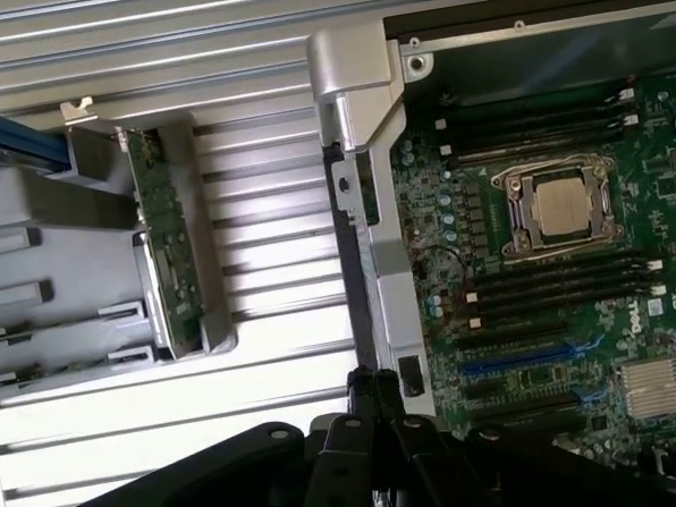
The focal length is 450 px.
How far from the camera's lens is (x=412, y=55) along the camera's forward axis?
211mm

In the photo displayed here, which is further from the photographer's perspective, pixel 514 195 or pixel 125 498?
pixel 514 195

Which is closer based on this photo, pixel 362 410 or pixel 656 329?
pixel 362 410

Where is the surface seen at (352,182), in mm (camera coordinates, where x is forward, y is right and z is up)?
(224, 7, 36)

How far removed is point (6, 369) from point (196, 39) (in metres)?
0.318

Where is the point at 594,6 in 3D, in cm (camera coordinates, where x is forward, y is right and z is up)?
(20.8, 12.0, 11.6)

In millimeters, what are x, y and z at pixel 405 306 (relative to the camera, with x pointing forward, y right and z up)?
(210, 32, -25)

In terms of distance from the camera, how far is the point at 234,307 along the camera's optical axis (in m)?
0.377

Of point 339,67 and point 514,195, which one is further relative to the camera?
point 514,195

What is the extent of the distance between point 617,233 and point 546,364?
12.1cm

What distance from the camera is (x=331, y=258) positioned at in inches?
14.75

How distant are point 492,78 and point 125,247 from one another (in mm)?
306

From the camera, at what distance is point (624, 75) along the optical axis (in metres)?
0.341

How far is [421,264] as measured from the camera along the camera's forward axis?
356mm

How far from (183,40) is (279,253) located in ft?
0.644

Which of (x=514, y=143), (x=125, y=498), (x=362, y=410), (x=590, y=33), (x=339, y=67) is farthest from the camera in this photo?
(x=514, y=143)

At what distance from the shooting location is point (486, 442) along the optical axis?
3.88 inches

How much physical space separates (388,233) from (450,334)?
0.549 ft

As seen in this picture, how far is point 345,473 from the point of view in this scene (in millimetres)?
83

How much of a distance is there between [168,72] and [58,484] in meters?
0.367

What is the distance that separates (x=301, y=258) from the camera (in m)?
0.375

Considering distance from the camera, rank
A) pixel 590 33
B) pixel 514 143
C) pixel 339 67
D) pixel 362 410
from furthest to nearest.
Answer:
pixel 514 143 > pixel 590 33 > pixel 339 67 > pixel 362 410

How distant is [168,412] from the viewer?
379 millimetres
